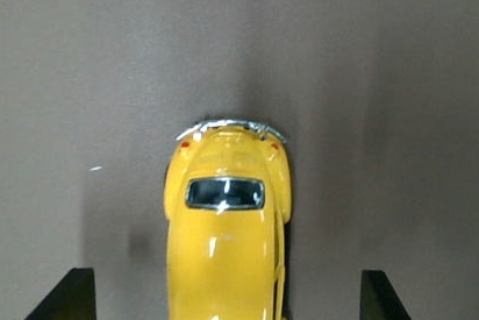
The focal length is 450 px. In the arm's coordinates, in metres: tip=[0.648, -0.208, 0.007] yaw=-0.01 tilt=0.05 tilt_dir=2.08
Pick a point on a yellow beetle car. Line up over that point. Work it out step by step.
Yellow beetle car: pixel (227, 185)
Going straight down, the gripper lands at: (230, 280)
Error right in the image ≈ 0.002 m
Error up in the image ≈ 0.039 m
Image right, in the arm's axes = (cos(yaw), sin(yaw)) = (cos(-0.01), sin(-0.01)) = (1.000, -0.010)
Image up, in the arm's axes = (-sin(yaw), cos(yaw)) = (0.010, 1.000)
Move = error right * image right + error up * image up = 0.002 * (1.000, -0.010) + 0.039 * (0.010, 1.000) = (0.002, 0.039) m
Goal = tip + move = (0.648, -0.208) + (0.002, 0.039) = (0.650, -0.169) m
Distance to move = sqrt(0.002^2 + 0.039^2) = 0.039 m
Lined up before the move (within 0.02 m)? 0.039 >= 0.02, so no
